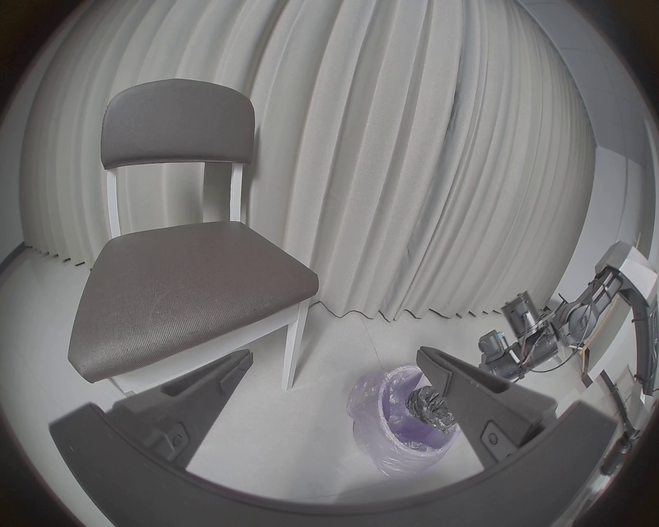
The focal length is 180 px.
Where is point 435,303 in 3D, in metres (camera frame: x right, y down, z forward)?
(0.665, 0.245, 0.999)

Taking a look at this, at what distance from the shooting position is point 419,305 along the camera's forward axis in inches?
36.96

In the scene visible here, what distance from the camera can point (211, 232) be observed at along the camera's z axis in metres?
0.364

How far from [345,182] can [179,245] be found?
0.558 meters

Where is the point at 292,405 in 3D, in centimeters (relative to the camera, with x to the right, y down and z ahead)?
(-11.6, 43.6, 45.1)

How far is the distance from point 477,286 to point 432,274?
423mm

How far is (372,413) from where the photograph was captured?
295mm

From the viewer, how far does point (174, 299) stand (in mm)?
176

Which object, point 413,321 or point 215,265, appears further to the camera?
point 413,321

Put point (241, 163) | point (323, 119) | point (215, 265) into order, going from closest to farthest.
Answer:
point (215, 265)
point (241, 163)
point (323, 119)

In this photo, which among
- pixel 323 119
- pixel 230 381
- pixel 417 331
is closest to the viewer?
pixel 230 381

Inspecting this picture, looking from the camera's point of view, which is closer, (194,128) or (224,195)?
(194,128)

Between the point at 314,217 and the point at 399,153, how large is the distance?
1.286ft

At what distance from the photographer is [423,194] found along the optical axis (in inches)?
23.84

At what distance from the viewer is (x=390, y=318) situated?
88.2 centimetres

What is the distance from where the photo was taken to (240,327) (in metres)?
0.204

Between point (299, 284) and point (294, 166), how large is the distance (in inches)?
20.16

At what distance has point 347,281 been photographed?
0.757m

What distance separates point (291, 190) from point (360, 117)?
14.38 inches

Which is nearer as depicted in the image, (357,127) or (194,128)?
(194,128)

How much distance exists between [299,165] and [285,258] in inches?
17.47

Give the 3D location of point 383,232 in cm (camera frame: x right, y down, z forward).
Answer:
(22.8, -13.4, 72.4)

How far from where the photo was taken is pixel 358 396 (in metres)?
0.354
